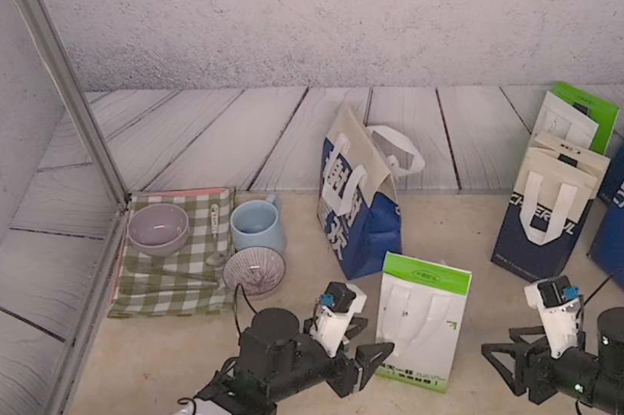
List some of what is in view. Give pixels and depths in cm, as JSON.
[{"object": "navy beige bag", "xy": [559, 175], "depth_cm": 91.1}, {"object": "blue mug", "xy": [255, 222], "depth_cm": 112.4}, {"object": "green checkered cloth", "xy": [189, 281], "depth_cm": 108.7}, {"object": "back left blue bag", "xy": [362, 166], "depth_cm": 96.8}, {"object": "purple bowl", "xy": [154, 229], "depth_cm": 113.4}]
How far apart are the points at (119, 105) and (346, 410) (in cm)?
71.8
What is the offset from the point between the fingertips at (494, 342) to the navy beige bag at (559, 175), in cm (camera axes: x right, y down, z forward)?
13.5, -24.0, 13.4
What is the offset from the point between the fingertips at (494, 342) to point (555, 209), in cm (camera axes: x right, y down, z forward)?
13.1, -18.6, 14.0
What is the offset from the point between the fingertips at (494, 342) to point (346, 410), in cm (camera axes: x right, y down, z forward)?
-20.3, 13.8, 14.9
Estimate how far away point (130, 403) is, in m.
0.936
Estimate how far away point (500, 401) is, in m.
0.932
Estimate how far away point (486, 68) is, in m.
1.053
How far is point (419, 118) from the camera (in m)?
1.134
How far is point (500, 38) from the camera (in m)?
1.009
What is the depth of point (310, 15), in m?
0.974
